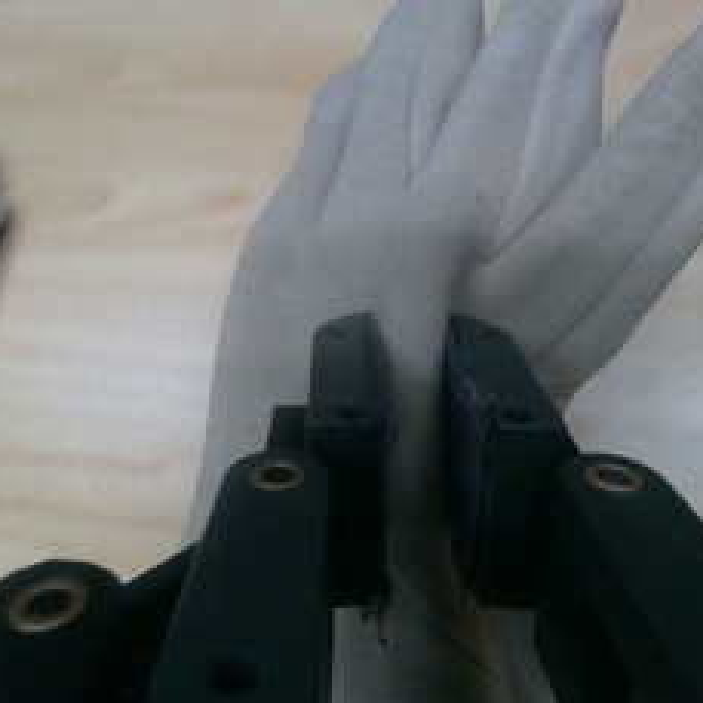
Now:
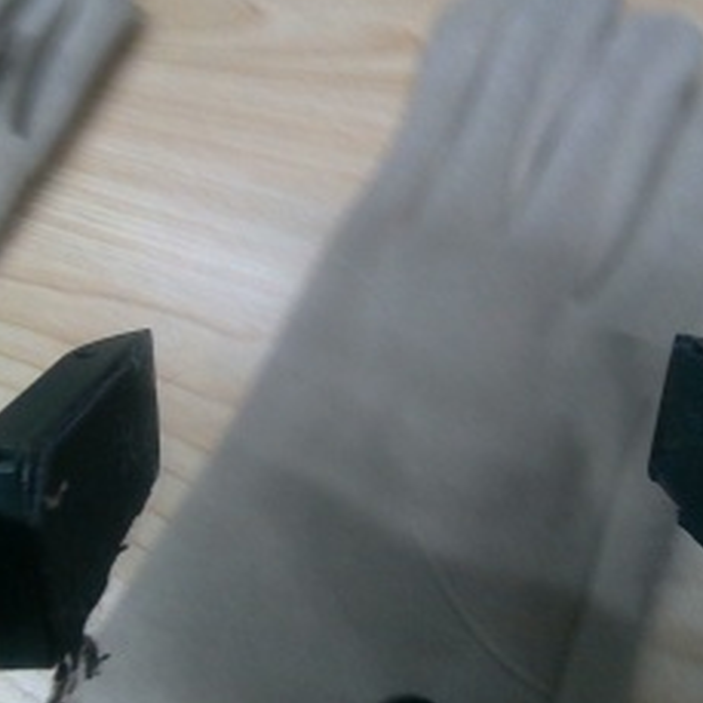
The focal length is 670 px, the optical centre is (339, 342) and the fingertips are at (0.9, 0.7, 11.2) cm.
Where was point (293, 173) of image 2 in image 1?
[166, 322]
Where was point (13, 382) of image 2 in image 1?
out of view
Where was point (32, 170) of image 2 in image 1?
out of view
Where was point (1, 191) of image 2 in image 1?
out of view
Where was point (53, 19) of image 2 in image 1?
out of view
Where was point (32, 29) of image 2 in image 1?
out of view
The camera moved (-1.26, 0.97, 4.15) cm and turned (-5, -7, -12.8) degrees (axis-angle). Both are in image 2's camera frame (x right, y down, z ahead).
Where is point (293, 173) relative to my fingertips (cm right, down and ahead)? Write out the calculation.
Same point in image 1: (166, 322)
Lens distortion: small
Corrected for the turn = (166, 322) rotated by (5, 7, 12.8) degrees = (264, 236)
Parallax in y = 236 - 173 = 63 px
Pixels from centre = 236 - 342 = -106 px
Depth = (focal length * move down - pixels from centre * move ahead) / parallax = (670 * 0.97 - (-106) * 4.15) / 63 = (649.9 - (-439.9)) / 63 = 1089.8 / 63 = 17.3 cm
Right of the camera = (x - centre x) * depth / focal length = (293 - 339) * 17.3 / 670 = -1.2 cm
Down from the camera = (y - centre y) * depth / focal length = (173 - 342) * 17.3 / 670 = -4.4 cm
From the fingertips = (right, down, depth) - fingertips = (-1.2, -4.4, 17.3) - (0.9, 0.7, 11.2) = (-2.1, -5.1, 6.1) cm
Between the fingers? no
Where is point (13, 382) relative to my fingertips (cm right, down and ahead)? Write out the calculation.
Same point in image 1: out of view, so can't triangulate
Depth: about 15.5 cm
Right of the camera = (x - centre x) * depth / focal length = (13 - 339) * 15.5 / 670 = -7.5 cm
Down from the camera = (y - centre y) * depth / focal length = (382 - 342) * 15.5 / 670 = 0.9 cm
From the fingertips = (right, down, depth) - fingertips = (-7.5, 0.9, 15.5) - (0.9, 0.7, 11.2) = (-8.4, 0.2, 4.3) cm
Between the fingers? no
